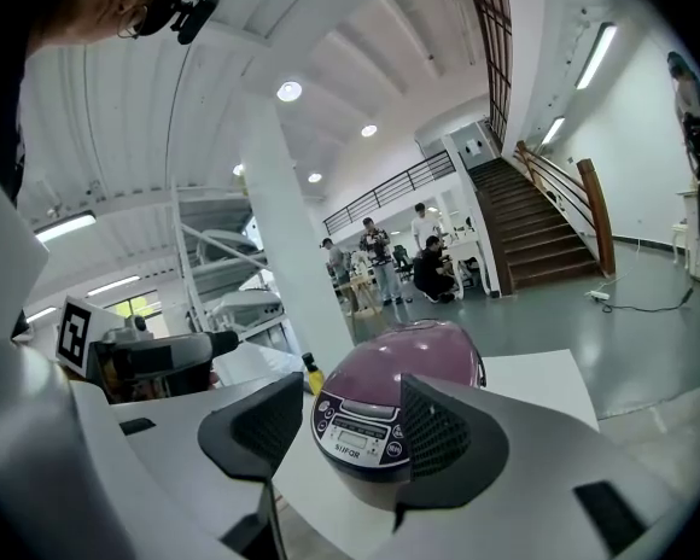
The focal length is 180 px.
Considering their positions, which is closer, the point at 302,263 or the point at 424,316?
the point at 302,263

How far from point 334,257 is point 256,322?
256.9cm

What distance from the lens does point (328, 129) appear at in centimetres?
549.0

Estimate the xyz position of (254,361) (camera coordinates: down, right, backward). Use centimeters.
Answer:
(77.4, -91.6, -152.2)

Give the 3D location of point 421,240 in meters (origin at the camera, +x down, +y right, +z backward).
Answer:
(-0.810, 1.470, -3.570)

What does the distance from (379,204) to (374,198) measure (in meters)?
0.368

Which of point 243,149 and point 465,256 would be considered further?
point 465,256

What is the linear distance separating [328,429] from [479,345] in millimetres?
1562

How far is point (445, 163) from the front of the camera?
5.044 m

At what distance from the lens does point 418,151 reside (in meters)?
5.490

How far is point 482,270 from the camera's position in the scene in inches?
83.61

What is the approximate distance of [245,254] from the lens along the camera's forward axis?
1.059 m

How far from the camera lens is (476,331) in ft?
4.844

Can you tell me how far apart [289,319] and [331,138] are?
7.516 m

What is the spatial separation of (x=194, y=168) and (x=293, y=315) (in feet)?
7.033

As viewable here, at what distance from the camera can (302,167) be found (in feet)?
21.704

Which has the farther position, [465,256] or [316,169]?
[316,169]

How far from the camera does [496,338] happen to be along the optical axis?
4.039ft

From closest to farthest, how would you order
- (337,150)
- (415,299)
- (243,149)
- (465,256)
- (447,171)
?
(243,149), (465,256), (415,299), (447,171), (337,150)

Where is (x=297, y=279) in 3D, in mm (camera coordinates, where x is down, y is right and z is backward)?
(-4, -285, -965)

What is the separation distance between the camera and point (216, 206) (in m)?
1.014

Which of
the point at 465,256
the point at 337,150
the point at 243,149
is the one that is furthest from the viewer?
the point at 337,150

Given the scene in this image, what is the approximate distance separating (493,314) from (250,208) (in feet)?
8.077
